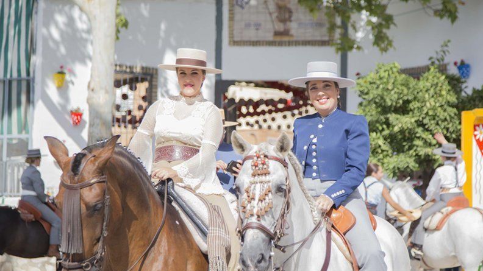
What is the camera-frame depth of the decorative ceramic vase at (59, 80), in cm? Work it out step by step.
Edges: (59, 71), (59, 88)
Real size parallel to the image plane ≈ 33.9 cm
Size in pixels = 88 − 71 = 17 px
Focal length ≈ 680 px
Distance = focal length × real size / size in pixels = 680 × 33.9 / 17 = 1356.0 cm
